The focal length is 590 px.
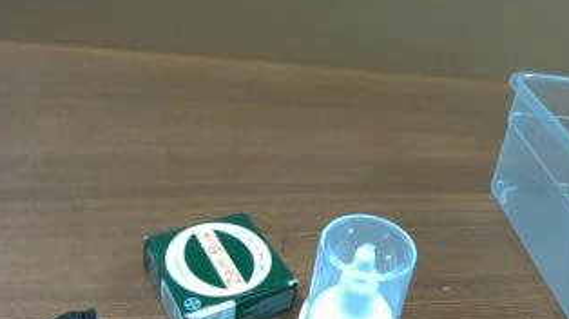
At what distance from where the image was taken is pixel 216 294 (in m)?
0.314

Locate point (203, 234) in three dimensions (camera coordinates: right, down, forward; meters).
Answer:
(-0.044, 0.043, 0.351)

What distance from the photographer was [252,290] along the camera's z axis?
0.319m

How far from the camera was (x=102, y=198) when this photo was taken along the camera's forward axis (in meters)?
0.411

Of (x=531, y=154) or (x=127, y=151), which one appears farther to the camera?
(x=127, y=151)

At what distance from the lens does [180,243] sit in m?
0.344

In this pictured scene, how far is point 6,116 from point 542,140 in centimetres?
39.6

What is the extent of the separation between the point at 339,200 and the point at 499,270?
0.409ft

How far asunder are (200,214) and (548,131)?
241 mm

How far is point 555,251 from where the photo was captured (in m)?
0.373

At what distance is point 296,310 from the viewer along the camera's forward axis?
0.340 m

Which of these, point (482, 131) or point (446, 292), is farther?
point (482, 131)

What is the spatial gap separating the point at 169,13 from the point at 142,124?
0.482 feet

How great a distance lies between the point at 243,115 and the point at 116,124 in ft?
0.335

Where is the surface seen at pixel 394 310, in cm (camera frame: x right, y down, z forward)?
(3.4, 4.7, 18.1)

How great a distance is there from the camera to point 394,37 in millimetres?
624

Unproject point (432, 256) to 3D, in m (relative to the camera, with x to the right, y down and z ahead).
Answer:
(0.100, 0.066, 0.392)

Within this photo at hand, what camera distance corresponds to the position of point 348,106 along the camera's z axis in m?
0.568

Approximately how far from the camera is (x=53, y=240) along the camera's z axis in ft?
1.226

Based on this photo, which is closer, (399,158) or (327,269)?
(327,269)

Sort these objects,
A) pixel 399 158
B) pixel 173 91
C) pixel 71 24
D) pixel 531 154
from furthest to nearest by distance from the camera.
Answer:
pixel 71 24, pixel 173 91, pixel 399 158, pixel 531 154

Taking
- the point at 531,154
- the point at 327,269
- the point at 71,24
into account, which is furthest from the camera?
the point at 71,24

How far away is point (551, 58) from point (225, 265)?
1.667ft
